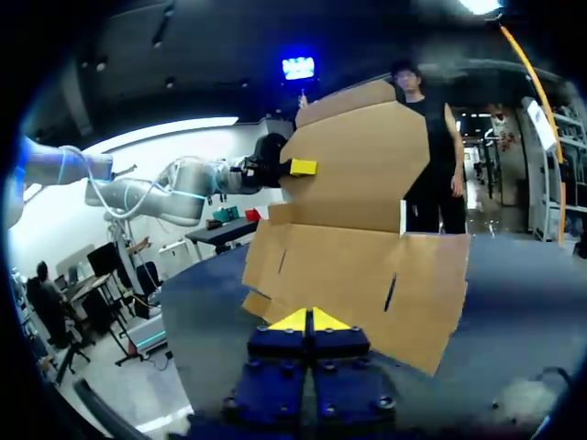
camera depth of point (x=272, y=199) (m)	3.84
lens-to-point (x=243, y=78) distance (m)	2.42
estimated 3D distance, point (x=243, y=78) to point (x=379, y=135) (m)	3.66
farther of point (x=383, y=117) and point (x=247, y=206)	point (x=247, y=206)
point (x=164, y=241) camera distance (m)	2.42
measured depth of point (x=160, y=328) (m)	1.09
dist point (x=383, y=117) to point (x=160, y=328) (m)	1.83
